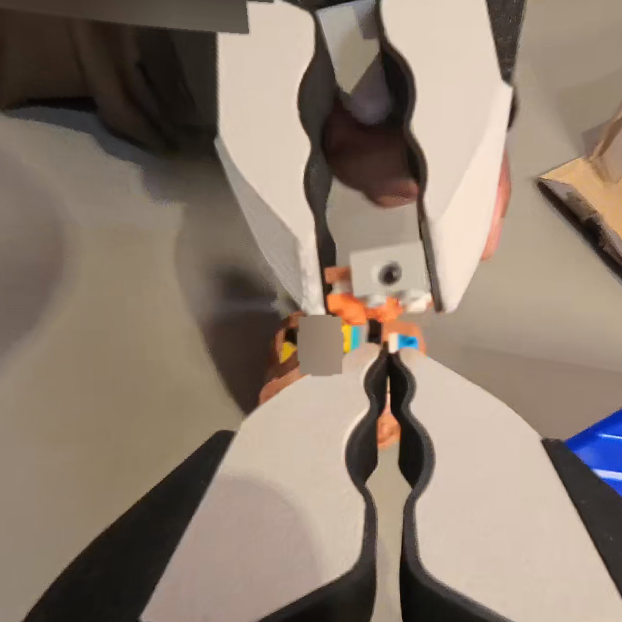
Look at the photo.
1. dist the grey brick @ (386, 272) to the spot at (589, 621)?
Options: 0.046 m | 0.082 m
0.082 m
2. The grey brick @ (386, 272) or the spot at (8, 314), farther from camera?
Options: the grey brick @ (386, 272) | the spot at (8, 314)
the spot at (8, 314)
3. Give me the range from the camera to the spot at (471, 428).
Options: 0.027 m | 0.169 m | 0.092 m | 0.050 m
0.092 m
